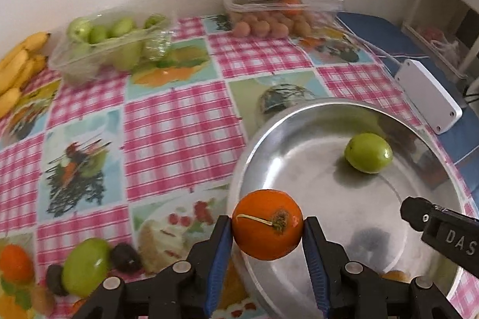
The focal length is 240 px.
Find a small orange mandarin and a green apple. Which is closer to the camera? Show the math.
Small orange mandarin: at (268, 221), depth ≈ 10.7 cm
Green apple: at (80, 28), depth ≈ 23.6 cm
Comparison: 10.7 < 23.6
Closer to the camera: small orange mandarin
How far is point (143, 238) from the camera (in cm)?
17.6
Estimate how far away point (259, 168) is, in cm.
20.0
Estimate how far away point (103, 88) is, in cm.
25.3
